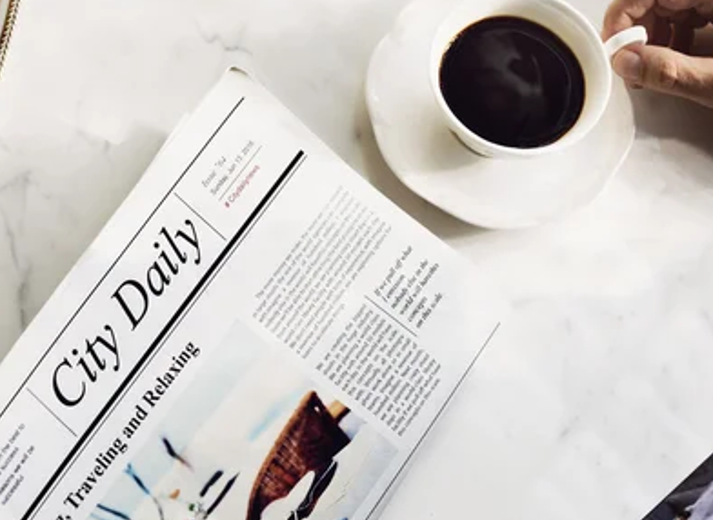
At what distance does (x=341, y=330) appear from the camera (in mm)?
645

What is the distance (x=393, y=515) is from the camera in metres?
0.64

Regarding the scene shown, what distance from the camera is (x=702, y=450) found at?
2.20 feet

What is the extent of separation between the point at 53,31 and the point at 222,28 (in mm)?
112

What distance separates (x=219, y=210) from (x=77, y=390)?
0.45ft

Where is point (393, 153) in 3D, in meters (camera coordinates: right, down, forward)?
(0.02, -0.07, 0.66)

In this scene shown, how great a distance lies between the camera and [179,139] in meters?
0.63

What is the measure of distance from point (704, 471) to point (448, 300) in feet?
0.98

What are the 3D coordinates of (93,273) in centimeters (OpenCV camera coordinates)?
(-16, 1, 61)

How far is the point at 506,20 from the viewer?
0.66 m

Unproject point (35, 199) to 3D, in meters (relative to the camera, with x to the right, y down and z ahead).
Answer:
(-0.21, -0.04, 0.65)

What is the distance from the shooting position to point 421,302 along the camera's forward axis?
0.66 m

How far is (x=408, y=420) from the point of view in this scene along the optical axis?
25.3 inches

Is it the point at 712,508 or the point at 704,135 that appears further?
the point at 704,135

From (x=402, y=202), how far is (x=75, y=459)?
26cm

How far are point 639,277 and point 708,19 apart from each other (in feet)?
0.62

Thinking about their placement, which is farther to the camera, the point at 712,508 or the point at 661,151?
the point at 661,151

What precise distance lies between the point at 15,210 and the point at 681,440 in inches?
17.9

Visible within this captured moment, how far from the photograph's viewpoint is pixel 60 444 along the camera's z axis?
0.60 m

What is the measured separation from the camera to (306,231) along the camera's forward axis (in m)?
0.65
